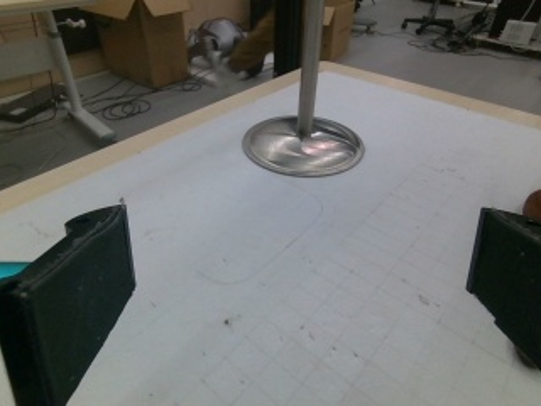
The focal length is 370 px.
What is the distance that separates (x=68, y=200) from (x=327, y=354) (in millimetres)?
290

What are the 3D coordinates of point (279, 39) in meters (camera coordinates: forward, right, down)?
(1.512, 0.037, -0.673)

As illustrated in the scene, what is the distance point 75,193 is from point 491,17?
12.807 feet

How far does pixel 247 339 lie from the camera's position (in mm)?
250

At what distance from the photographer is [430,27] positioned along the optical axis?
3.559 meters

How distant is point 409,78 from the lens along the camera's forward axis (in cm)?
251.4

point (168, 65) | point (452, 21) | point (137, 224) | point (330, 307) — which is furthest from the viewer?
point (452, 21)

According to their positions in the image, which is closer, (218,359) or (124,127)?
(218,359)

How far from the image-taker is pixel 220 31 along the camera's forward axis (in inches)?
99.65

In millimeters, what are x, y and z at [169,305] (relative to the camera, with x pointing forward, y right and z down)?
(269, -74, 76)

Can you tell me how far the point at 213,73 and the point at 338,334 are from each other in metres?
2.501

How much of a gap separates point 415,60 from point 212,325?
10.004 feet

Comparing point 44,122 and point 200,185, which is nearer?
point 200,185

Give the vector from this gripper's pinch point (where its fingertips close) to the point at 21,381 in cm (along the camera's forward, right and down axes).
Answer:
(-5.8, -4.6, 2.0)

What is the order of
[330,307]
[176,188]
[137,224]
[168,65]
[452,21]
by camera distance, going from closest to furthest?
1. [330,307]
2. [137,224]
3. [176,188]
4. [168,65]
5. [452,21]

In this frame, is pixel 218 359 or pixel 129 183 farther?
pixel 129 183

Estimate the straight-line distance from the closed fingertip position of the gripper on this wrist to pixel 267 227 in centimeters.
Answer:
22.7

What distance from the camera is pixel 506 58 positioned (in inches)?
114.56

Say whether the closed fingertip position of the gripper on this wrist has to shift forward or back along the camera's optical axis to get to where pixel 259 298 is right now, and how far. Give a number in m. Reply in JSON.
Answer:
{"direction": "forward", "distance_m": 0.162}

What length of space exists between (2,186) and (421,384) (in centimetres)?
169.8

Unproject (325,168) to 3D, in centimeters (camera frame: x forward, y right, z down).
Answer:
(41.3, 6.1, -3.9)

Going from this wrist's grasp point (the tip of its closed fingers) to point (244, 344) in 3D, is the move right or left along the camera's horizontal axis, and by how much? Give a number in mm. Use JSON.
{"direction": "left", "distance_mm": 25}

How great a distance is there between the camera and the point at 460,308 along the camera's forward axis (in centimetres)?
27.3

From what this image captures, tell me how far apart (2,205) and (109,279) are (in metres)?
0.369

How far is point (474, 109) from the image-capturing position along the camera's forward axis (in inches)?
22.15

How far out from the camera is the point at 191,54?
8.589 ft

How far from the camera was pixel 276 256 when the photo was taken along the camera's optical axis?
0.310 m
